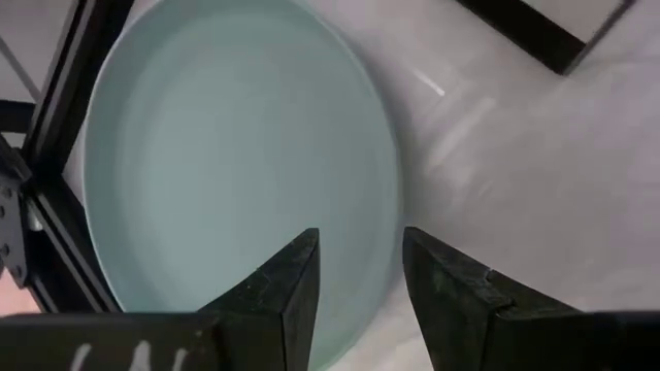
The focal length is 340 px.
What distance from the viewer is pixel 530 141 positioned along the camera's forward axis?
118 millimetres

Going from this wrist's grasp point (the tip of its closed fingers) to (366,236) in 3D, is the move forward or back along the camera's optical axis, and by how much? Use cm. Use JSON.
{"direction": "forward", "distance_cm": 3.6}

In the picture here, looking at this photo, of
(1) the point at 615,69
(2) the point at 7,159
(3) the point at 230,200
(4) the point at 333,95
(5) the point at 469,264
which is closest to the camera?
(5) the point at 469,264

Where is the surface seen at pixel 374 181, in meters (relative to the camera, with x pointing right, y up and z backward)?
(0.018, 0.003, -0.142)

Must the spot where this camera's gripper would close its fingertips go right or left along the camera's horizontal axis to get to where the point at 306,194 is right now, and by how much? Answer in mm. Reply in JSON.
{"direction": "left", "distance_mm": 23}

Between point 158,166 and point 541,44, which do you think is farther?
point 158,166

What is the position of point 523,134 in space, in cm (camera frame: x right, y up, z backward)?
(6.8, 2.0, -11.9)

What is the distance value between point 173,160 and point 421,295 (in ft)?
0.564

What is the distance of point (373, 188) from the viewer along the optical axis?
0.468 feet

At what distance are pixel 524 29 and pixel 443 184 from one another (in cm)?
6.1

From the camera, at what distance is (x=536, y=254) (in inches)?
4.70

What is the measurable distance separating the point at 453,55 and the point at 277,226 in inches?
4.32

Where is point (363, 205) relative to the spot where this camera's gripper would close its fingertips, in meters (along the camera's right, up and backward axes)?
(0.003, 0.012, -0.036)

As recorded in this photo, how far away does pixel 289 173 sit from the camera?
0.164 meters

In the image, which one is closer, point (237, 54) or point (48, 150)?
point (237, 54)

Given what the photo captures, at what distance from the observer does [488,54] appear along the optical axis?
4.74 inches

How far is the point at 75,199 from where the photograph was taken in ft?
0.830

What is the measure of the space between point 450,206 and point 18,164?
0.294m

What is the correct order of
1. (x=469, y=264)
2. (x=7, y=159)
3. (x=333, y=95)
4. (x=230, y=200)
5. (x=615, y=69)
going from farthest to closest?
1. (x=7, y=159)
2. (x=230, y=200)
3. (x=333, y=95)
4. (x=615, y=69)
5. (x=469, y=264)

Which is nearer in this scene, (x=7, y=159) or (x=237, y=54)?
(x=237, y=54)

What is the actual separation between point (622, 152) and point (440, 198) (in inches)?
2.32

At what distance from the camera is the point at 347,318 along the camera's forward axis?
15.3 centimetres

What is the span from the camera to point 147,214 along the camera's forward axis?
21.6cm

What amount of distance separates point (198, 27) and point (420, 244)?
0.164 metres

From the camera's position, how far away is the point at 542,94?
0.376ft

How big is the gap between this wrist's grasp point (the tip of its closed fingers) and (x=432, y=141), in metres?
0.053

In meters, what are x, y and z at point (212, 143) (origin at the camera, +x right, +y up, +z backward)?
(-0.067, 0.025, -0.186)
